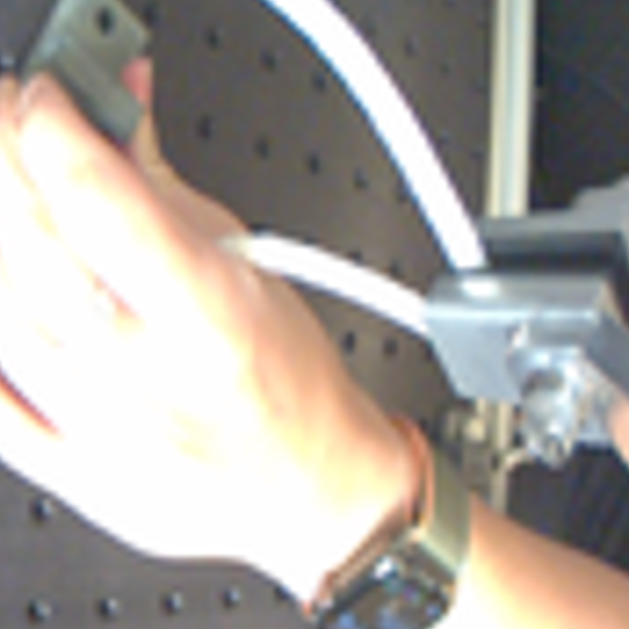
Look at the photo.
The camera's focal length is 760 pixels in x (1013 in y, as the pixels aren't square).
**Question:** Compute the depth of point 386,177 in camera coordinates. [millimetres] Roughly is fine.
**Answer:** 317

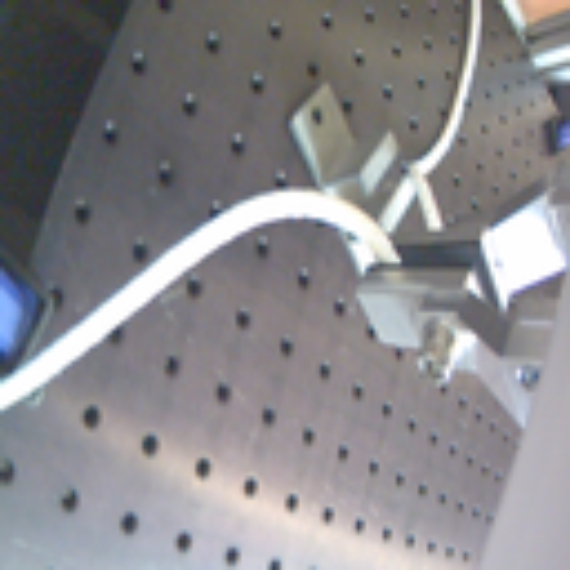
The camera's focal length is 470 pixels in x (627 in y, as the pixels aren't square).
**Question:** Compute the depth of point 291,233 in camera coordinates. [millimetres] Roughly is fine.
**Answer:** 213

